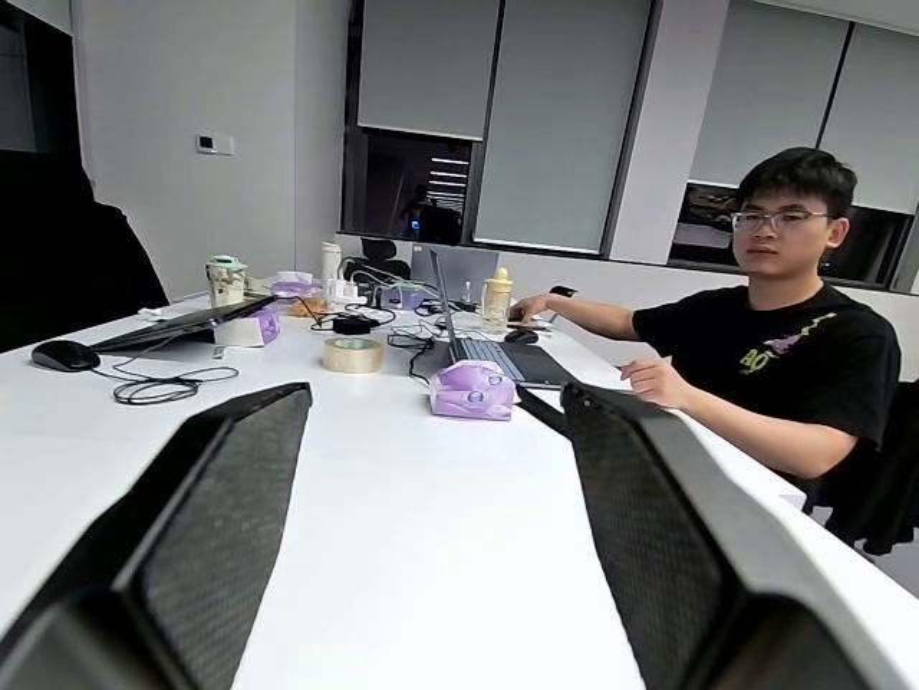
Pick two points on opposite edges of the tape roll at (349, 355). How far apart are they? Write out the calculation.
Real size ≈ 10.5 cm
Edge pixels: (323, 355), (382, 355)
Size in pixels = 382 - 323 = 59 px
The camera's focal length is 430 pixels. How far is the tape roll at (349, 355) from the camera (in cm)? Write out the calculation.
Distance = focal length · real size / size in pixels = 430 · 10.5 / 59 = 76.5 cm
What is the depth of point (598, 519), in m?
0.08
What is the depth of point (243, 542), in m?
0.07
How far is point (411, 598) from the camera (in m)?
0.31
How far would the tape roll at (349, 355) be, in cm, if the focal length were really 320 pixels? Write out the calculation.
Distance = focal length · real size / size in pixels = 320 · 10.5 / 59 = 56.9 cm
